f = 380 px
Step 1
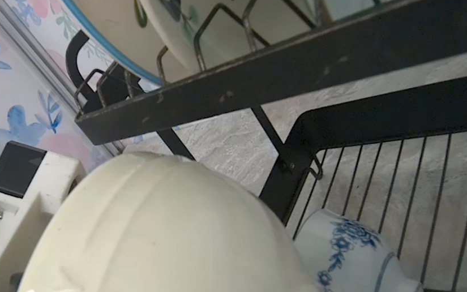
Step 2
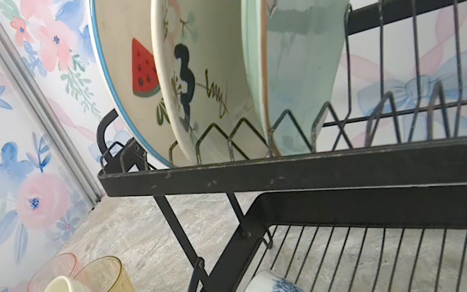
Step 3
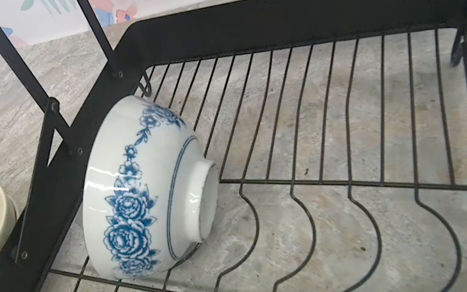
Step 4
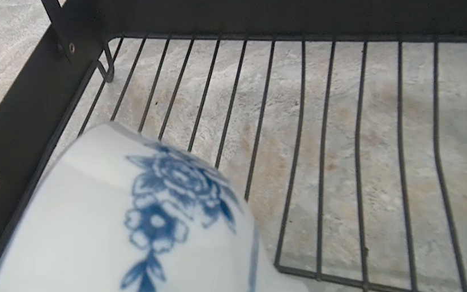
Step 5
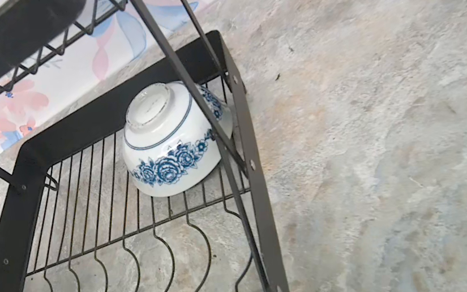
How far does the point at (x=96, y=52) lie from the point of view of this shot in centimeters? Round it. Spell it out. fifty-eight centimetres
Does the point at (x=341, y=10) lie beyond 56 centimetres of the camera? no
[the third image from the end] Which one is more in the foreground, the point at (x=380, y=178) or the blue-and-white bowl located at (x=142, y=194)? the blue-and-white bowl located at (x=142, y=194)
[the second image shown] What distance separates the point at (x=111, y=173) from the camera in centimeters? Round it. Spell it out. twenty-eight centimetres
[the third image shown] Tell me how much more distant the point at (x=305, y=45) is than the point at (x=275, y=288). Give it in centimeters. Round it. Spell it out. thirteen centimetres
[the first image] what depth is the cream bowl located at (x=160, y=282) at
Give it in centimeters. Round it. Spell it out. eight centimetres
